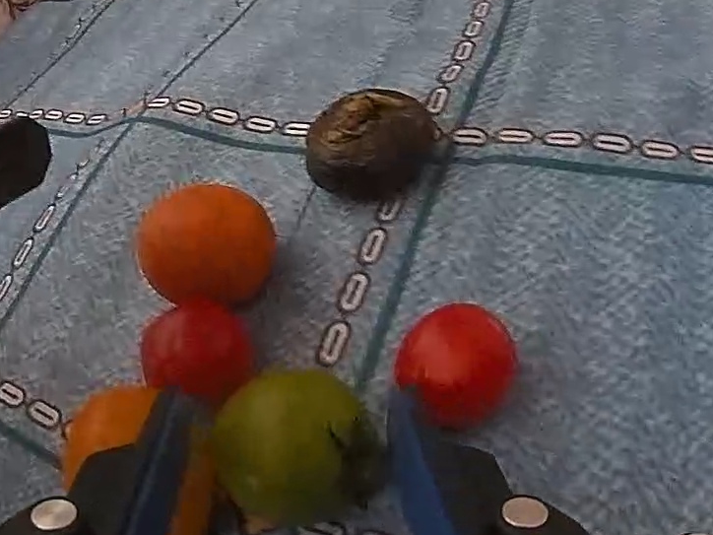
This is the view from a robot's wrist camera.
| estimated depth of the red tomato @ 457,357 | 12.1 centimeters |
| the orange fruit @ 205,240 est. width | 3.9 centimeters |
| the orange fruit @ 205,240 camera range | 15.9 centimeters |
